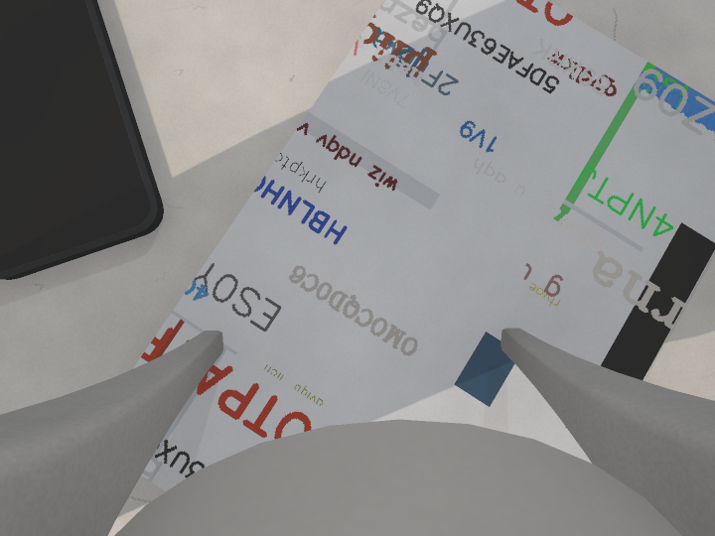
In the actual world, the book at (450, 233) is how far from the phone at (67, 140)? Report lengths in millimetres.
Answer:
About 145 millimetres.
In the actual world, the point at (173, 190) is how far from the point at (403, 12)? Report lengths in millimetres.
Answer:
About 110 millimetres.
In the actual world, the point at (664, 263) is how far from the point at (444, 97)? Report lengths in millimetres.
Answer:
About 98 millimetres.
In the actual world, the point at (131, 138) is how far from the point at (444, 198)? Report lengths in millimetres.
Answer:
About 118 millimetres.
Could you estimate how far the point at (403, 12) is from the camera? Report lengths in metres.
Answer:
The camera is 0.144 metres from the point at (403, 12).
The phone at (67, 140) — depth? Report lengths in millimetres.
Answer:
I'd estimate 145 millimetres.
